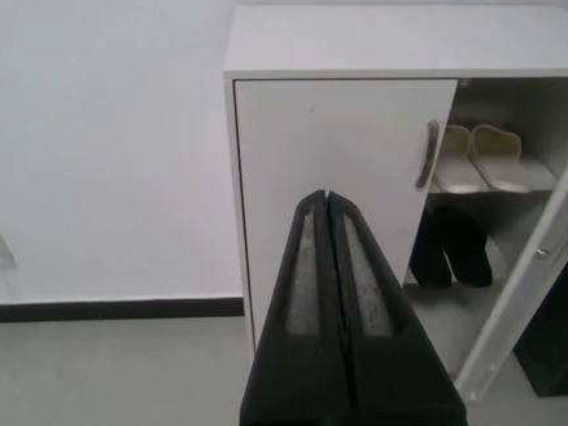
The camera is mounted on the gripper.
1. Suppose you list the objects from nearest to farthest relative to the camera. Is the metal handle listed earlier than the black slipper?
yes
2. Would the metal handle need a longer hook than the black slipper to pull it in to the camera?
no
